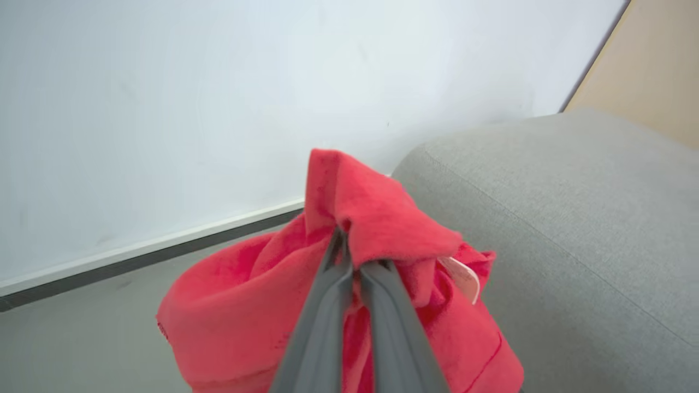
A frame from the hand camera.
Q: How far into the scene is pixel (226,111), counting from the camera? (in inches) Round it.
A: 19
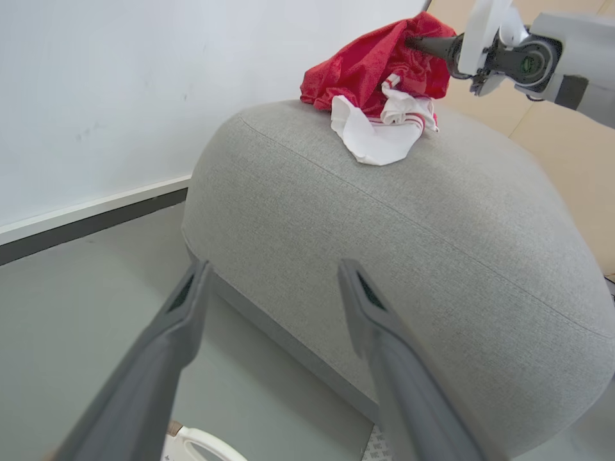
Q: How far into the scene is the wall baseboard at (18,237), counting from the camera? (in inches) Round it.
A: 17
